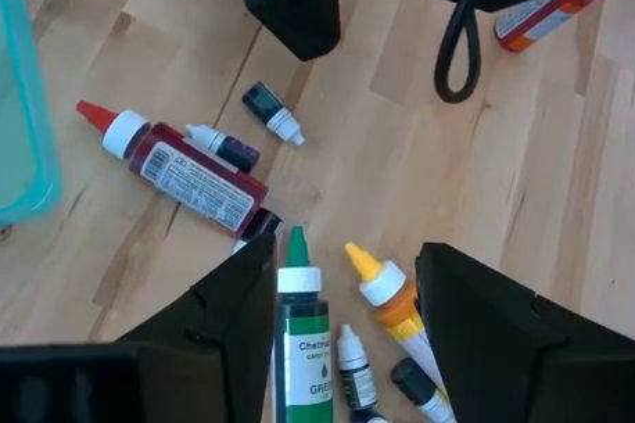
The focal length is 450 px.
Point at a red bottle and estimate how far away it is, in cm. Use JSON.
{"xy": [186, 172], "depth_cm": 25.2}
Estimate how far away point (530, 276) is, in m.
0.329
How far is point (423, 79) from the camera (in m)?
0.341
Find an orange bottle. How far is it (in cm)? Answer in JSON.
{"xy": [386, 286], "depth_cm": 27.2}
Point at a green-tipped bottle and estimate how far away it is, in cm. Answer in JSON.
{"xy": [302, 352], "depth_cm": 24.6}
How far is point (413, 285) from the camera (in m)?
0.277
